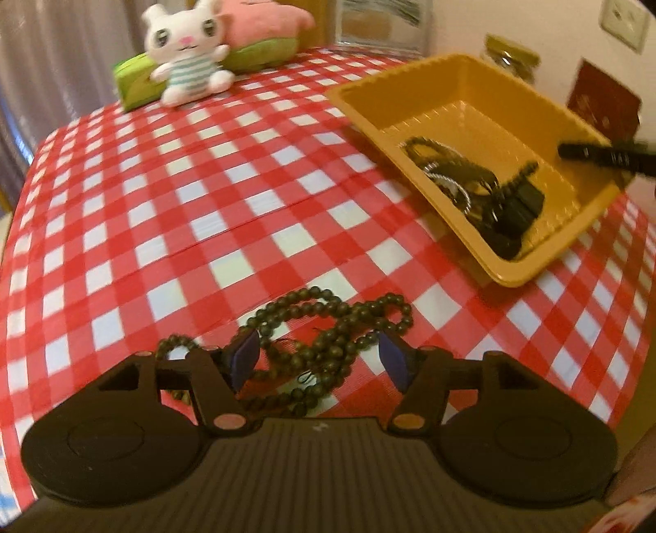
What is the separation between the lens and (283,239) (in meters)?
0.24

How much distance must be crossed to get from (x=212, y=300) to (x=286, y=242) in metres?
0.07

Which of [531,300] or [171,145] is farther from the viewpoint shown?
[171,145]

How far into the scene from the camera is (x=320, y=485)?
43mm

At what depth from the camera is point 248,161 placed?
0.31 metres

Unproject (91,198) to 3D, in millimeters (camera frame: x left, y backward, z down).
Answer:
(257, -269, -69)

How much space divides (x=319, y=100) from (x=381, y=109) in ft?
0.38

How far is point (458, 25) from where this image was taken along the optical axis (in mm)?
466

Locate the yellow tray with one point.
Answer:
[463,69]

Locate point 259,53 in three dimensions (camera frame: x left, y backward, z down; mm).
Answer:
(104, -436, -356)

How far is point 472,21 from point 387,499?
733mm

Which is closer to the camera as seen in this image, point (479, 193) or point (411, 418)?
point (411, 418)

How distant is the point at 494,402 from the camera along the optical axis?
0.06 metres

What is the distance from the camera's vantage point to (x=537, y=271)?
15.5 centimetres

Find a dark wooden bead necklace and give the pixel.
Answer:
[328, 328]

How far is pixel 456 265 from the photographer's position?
0.740 feet

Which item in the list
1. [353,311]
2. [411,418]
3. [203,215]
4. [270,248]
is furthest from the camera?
[203,215]

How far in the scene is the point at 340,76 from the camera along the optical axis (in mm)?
464

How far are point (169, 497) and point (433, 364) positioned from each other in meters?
0.08
